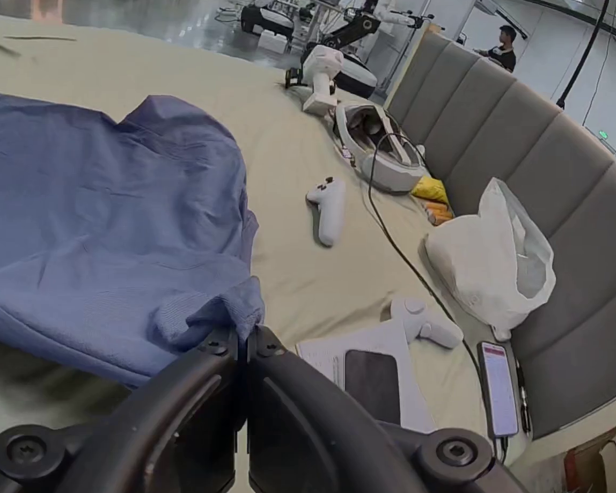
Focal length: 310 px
Is the surface at column 279, row 31 at a shallower depth than the surface at column 364, row 12? Return a boolean.
false
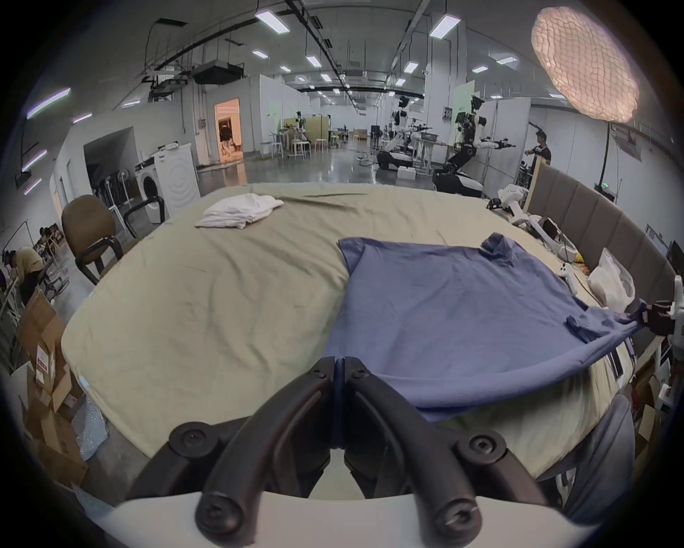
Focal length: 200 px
Is the surface at column 245, row 239 at a shallower depth than the surface at column 325, row 107? Return a boolean.
true
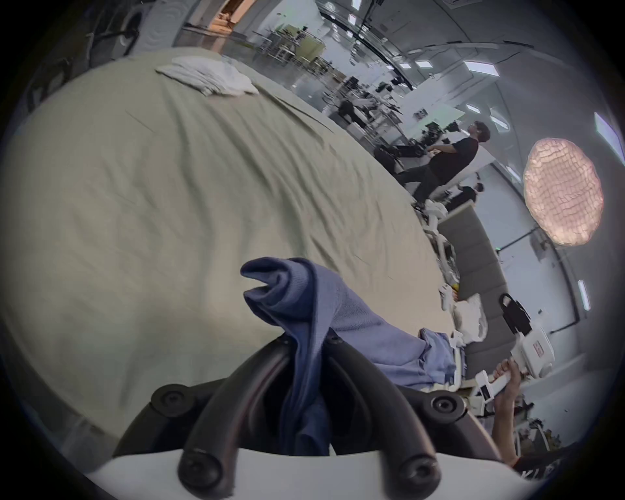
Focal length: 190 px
Is the surface at column 330, row 388 at a shallower depth than the surface at column 159, row 282? Return a boolean.
true
